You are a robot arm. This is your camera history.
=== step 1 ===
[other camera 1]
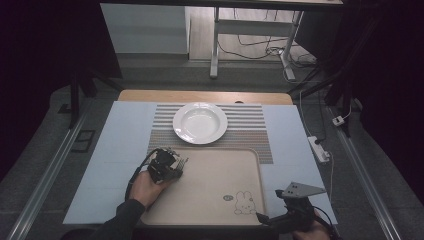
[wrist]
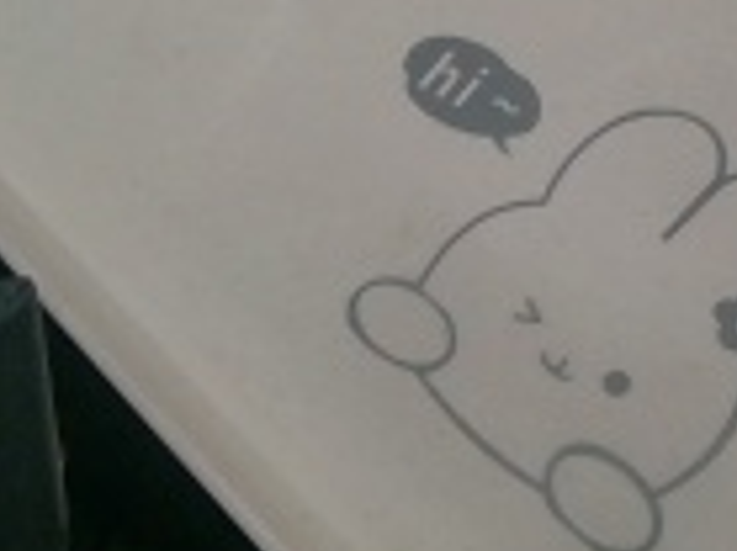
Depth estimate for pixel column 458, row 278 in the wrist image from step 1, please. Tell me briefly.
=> I'd say 20.4cm.
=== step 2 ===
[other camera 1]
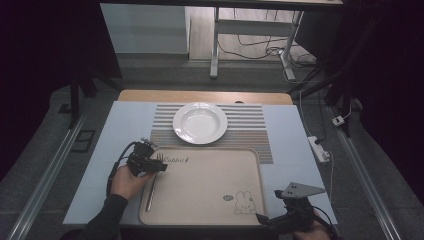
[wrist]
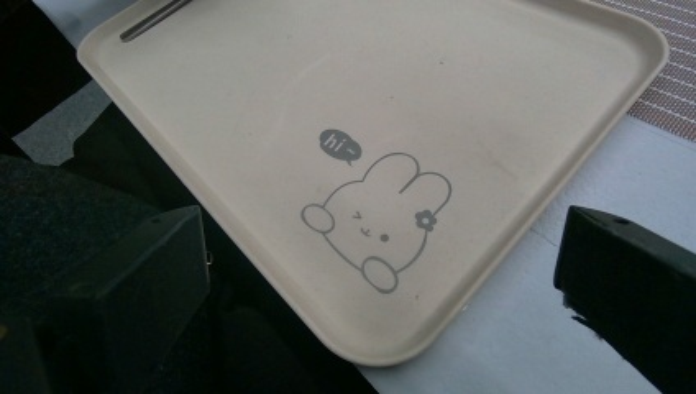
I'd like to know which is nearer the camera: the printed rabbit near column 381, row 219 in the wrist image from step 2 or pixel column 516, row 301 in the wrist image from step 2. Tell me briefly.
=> Pixel column 516, row 301 in the wrist image from step 2 is closer.
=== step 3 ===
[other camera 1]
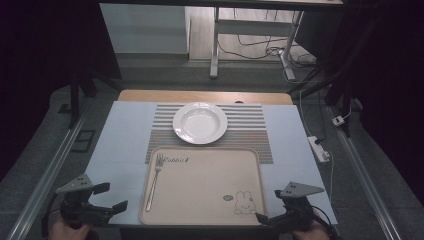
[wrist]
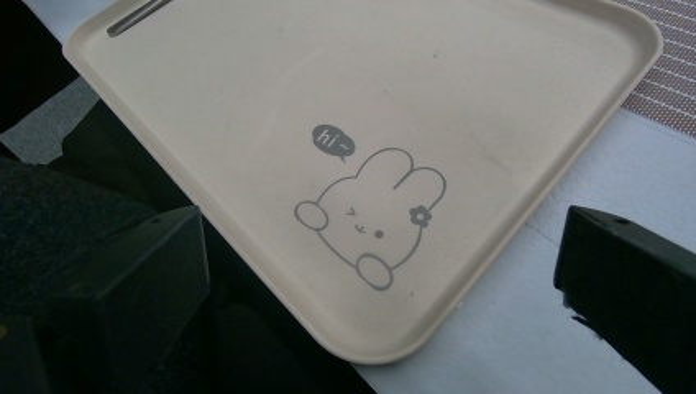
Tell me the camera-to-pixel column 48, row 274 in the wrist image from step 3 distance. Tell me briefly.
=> It's about 21.1cm away.
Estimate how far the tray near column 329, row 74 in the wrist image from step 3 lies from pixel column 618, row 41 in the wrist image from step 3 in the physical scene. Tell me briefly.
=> Looks like 18.5cm.
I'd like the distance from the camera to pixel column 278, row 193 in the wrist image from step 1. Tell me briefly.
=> 22.3cm.
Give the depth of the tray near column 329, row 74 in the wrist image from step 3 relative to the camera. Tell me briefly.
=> I'd say 24.9cm.
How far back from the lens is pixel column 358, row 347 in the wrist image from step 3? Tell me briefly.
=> Somewhere near 16.2cm.
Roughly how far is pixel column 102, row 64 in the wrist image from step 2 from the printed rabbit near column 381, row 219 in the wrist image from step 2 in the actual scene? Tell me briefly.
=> roughly 28.8cm
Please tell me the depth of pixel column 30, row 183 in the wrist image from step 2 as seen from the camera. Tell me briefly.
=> About 24.0cm from the camera.
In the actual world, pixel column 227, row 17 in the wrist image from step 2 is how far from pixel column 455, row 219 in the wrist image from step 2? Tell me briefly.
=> I get 26.7cm.
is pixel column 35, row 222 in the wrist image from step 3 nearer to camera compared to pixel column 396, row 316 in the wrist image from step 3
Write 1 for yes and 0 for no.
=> 0
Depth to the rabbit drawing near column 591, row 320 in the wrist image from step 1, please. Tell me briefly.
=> I'd say 19.3cm.
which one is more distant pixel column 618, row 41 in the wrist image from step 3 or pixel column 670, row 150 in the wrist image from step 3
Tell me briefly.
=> Pixel column 618, row 41 in the wrist image from step 3, it's more distant.
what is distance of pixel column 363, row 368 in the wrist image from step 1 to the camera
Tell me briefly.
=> About 20.1cm.
